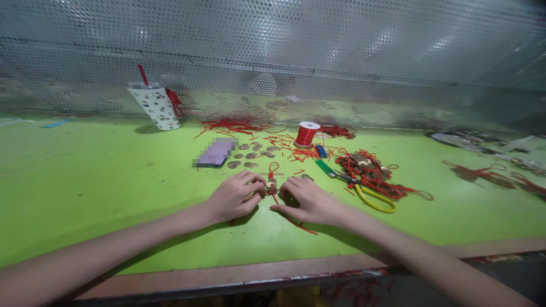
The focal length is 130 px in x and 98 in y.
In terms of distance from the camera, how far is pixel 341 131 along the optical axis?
2.002 feet

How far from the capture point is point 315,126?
0.446 meters

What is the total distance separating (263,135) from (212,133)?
0.619ft

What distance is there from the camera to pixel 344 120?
758 mm

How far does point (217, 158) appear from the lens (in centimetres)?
36.8

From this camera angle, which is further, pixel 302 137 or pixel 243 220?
pixel 302 137

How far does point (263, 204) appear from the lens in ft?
0.896

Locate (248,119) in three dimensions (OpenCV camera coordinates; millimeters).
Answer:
(-121, -203, 606)

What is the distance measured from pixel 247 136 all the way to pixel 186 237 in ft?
1.299

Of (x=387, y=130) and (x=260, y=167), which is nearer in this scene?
(x=260, y=167)

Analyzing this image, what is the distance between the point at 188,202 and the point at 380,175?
0.477 meters

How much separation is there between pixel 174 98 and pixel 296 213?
577mm

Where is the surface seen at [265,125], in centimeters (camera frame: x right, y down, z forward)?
(-4.2, -16.6, 60.7)

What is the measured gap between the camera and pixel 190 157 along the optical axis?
38.3 cm

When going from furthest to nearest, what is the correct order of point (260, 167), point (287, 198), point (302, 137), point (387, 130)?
point (387, 130) > point (302, 137) > point (260, 167) > point (287, 198)

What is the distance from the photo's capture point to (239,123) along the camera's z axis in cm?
59.5

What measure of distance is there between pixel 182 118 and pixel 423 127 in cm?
127.3

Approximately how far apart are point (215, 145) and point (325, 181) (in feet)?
1.174

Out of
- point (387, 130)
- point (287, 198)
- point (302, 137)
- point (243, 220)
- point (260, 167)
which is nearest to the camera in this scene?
point (243, 220)

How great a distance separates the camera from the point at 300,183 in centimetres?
27.2

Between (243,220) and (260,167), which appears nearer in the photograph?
(243,220)

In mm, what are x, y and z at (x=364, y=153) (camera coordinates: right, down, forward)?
(299, 3, 451)

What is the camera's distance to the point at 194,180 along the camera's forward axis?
313mm
